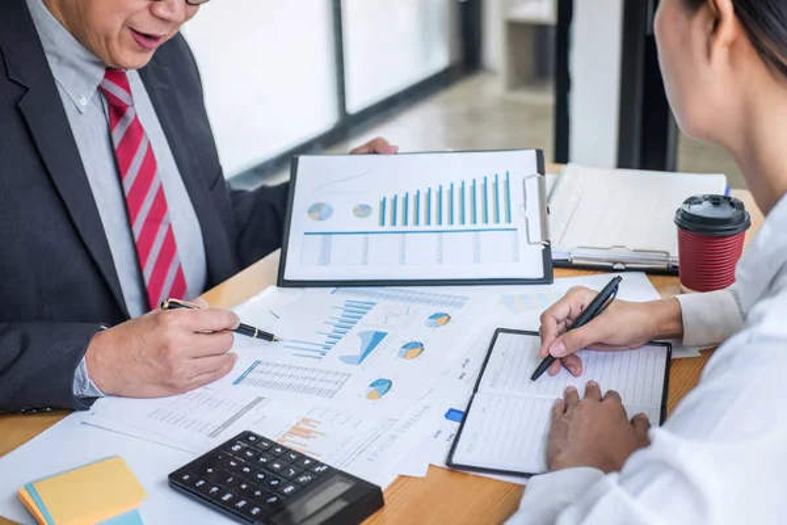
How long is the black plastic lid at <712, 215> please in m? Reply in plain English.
0.08 m or so.

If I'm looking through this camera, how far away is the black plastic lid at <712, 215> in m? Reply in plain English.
1.66 m from the camera.

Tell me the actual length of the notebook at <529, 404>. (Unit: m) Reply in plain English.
Roughly 0.23 m.

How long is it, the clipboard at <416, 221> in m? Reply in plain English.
Approximately 0.31 m.

